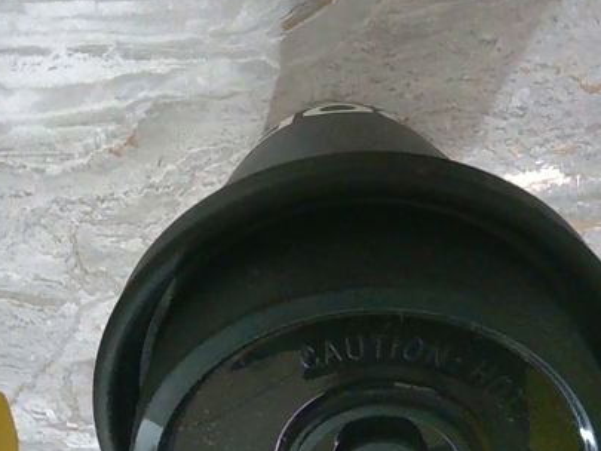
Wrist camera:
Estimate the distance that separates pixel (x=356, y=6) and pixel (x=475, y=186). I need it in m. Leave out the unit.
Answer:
0.106
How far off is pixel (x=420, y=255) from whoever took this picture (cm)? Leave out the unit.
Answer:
7.9
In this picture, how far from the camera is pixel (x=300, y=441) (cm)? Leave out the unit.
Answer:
8.4
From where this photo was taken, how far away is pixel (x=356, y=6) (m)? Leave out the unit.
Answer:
0.172
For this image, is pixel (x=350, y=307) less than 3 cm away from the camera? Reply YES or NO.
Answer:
NO
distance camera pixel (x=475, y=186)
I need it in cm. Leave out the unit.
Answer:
8.5
